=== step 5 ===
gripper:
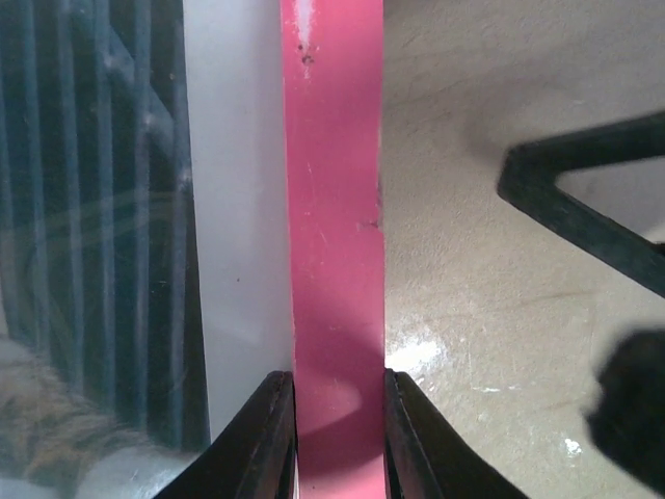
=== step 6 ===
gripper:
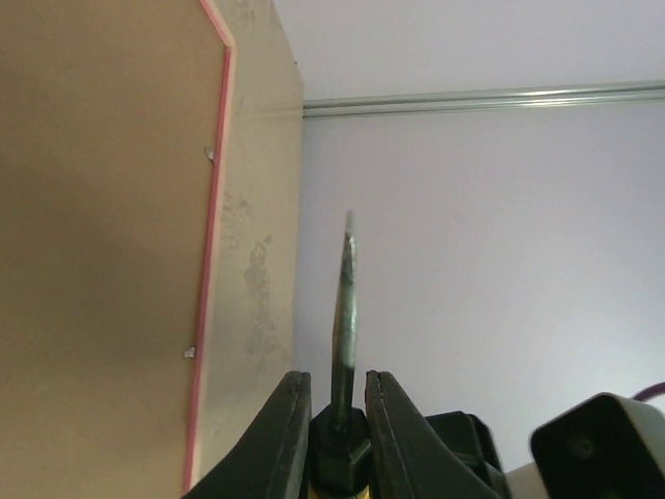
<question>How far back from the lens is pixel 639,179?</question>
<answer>74.7 cm</answer>
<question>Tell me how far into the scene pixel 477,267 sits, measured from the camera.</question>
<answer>75.8 cm</answer>
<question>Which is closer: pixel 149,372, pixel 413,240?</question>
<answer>Pixel 149,372</answer>
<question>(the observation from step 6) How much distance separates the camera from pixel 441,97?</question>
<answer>81.4 cm</answer>
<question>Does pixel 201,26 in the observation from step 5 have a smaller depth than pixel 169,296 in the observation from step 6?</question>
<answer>Yes</answer>
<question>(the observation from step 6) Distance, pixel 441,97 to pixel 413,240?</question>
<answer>29.8 cm</answer>
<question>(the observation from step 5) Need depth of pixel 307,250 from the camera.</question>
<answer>8.1 cm</answer>
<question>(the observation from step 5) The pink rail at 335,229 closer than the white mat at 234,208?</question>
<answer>Yes</answer>
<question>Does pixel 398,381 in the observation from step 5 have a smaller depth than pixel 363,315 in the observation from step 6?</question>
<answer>Yes</answer>
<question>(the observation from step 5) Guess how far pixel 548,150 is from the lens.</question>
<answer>10.3 cm</answer>
